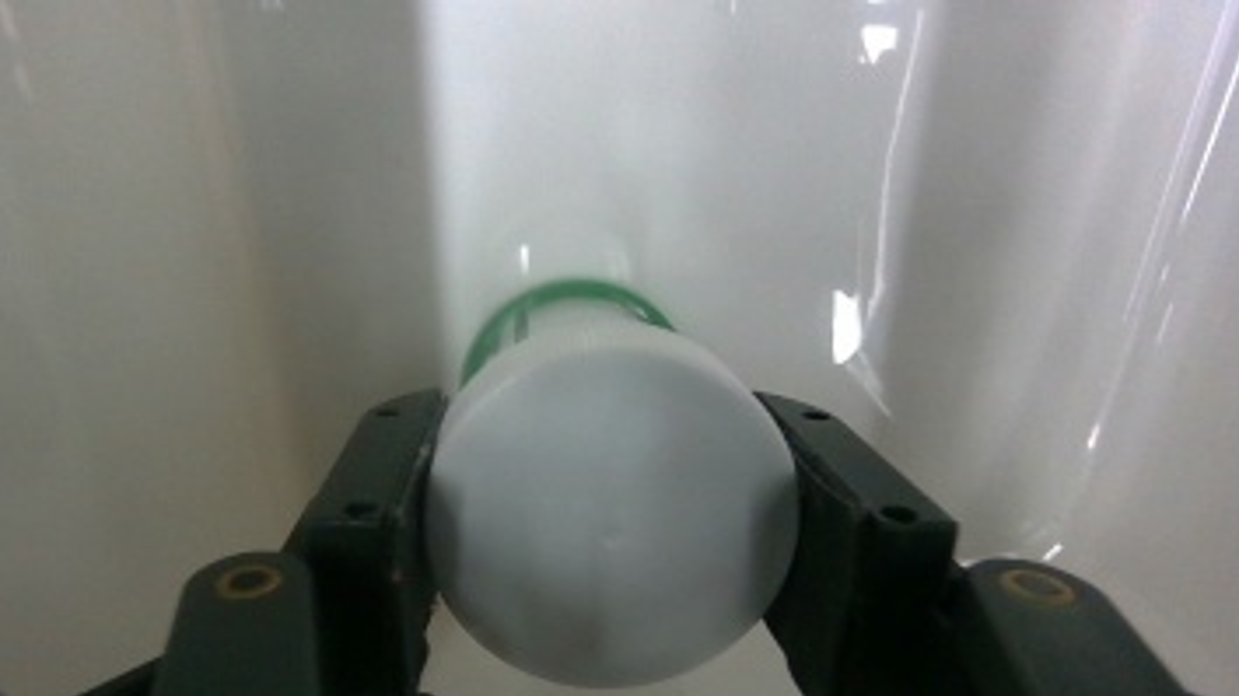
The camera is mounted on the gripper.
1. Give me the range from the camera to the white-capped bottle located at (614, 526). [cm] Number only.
8.1
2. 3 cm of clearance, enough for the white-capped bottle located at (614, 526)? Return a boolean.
false
